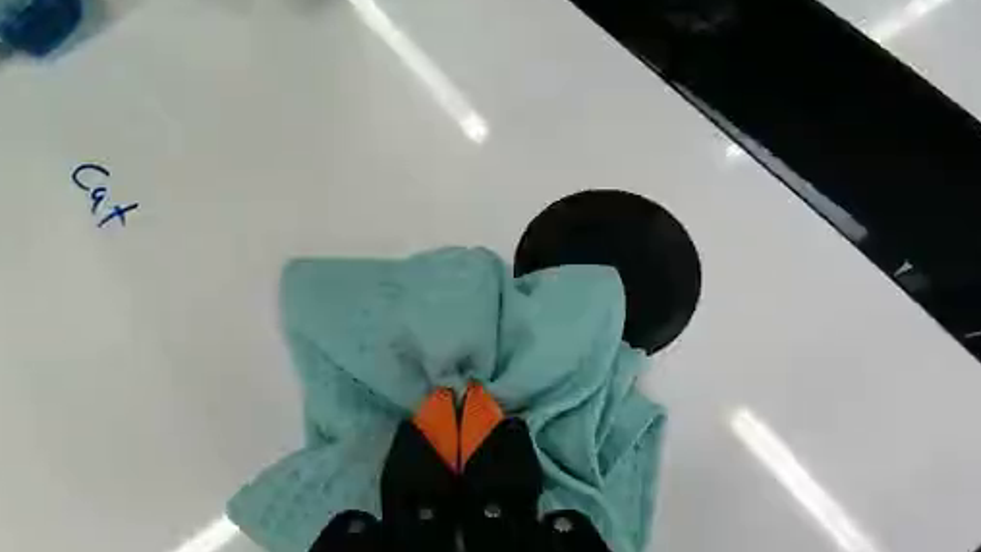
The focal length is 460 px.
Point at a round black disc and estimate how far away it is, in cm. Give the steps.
Position in the image: (640, 259)
Opposite edges: (541, 212), (696, 307)
Size in pixels = sqrt((696 - 541)^2 + (307 - 212)^2) = 182 px
Real size ≈ 8.7 cm
Distance = focal length * real size / size in pixels = 460 * 8.7 / 182 = 22.0 cm
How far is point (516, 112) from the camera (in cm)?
25.3
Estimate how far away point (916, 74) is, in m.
0.216
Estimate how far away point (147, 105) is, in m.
0.289
